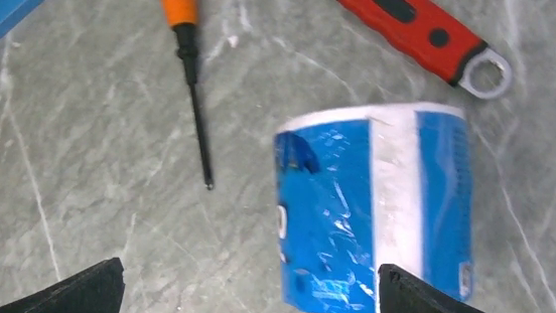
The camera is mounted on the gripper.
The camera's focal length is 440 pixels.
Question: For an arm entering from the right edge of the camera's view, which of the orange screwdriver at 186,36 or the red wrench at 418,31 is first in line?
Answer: the red wrench

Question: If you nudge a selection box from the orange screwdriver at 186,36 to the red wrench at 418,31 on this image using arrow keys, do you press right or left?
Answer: right

